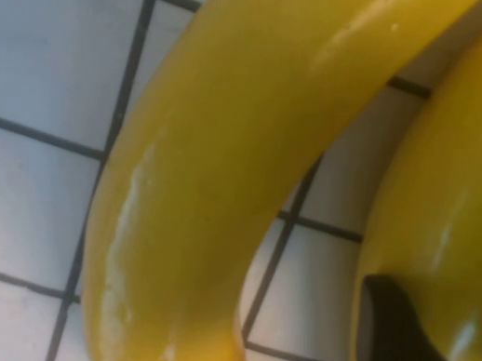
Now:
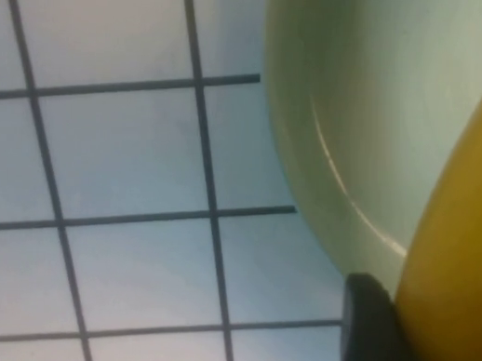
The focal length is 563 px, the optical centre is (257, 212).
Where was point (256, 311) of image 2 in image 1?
out of view
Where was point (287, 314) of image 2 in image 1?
out of view
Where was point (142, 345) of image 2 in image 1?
out of view
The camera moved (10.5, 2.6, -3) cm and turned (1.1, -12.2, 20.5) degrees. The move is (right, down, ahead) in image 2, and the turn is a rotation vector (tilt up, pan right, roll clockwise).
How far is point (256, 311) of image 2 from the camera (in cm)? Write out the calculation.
Same point in image 1: out of view, so can't triangulate
Depth ~ 19.7 cm
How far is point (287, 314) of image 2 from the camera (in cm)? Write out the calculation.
Same point in image 1: out of view, so can't triangulate
Depth ~ 19.7 cm
